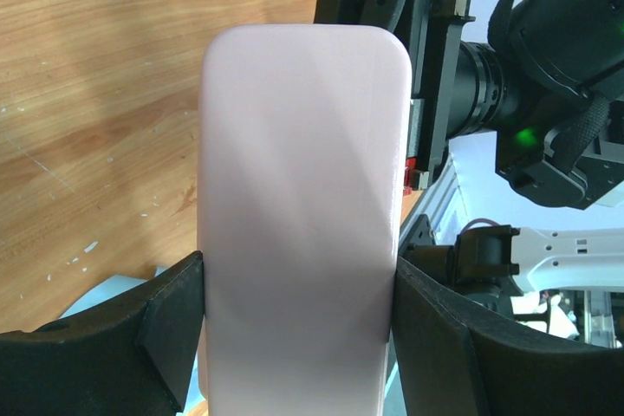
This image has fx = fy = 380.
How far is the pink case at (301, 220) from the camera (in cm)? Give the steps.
Real size ≈ 6.8 cm
Opposite edges: (199, 218), (399, 223)
Size in the image = sqrt((399 - 199)^2 + (223 - 218)^2) = 200 px
Depth = focal length * real size / size in the image = 380 * 6.8 / 200 = 12.9 cm
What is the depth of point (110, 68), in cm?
23.4
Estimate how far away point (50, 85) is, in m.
0.208
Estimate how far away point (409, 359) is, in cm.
12.1
